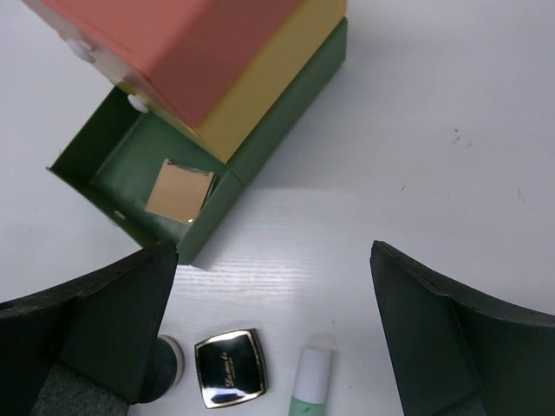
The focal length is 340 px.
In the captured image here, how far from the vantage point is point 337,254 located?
14.29 inches

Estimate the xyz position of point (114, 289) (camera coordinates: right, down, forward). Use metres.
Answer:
(-0.049, 0.024, 0.098)

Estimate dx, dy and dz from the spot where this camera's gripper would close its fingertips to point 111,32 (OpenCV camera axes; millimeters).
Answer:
(-97, -122, 50)

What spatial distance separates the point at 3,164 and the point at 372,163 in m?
0.49

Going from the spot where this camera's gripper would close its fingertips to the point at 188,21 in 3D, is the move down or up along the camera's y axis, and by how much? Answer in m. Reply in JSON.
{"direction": "up", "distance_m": 0.126}

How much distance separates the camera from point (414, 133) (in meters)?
0.39

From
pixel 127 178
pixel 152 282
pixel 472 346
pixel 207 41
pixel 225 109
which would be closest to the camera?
pixel 472 346

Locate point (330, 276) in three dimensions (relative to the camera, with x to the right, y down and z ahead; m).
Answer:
(0.048, 0.075, 0.358)

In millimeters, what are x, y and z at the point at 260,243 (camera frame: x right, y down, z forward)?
(-27, 43, 379)

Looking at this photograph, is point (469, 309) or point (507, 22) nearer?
point (469, 309)

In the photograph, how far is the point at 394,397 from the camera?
0.32 metres

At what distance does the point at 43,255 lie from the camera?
0.42m

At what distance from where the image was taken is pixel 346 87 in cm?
41.2

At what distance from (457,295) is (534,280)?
316 mm

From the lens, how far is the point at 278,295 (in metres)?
0.36

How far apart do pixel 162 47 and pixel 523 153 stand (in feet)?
1.21

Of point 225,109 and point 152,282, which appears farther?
point 225,109

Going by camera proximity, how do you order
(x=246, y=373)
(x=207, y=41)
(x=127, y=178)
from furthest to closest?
1. (x=127, y=178)
2. (x=246, y=373)
3. (x=207, y=41)

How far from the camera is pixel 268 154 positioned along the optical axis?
39.0cm

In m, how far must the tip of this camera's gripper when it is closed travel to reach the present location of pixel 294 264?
0.22

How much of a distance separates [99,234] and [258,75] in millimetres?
281

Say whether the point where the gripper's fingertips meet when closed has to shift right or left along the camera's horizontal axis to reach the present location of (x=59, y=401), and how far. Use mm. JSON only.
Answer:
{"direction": "left", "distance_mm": 46}

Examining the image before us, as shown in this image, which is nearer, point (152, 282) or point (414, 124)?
point (152, 282)

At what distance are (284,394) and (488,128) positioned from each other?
1.171 feet

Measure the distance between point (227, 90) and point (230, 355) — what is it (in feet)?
0.82

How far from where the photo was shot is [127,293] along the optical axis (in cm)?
10.5

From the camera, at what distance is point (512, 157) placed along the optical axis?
36.1 cm
